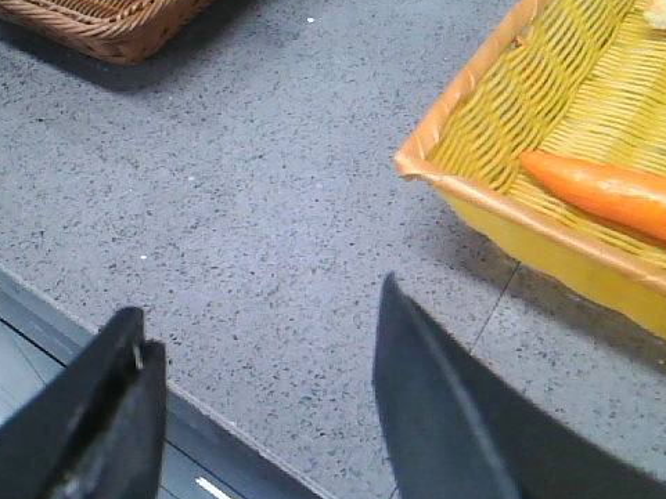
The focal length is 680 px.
- how far in front of the tool tip is the carrot at (654,205), along the approach
- 0.21 meters.
- Find: distance between gripper tips and the yellow basket at (571,78).
- 0.38 meters.
- Relative to the hand, does the carrot at (654,205) fall on the left or right?
- Right.
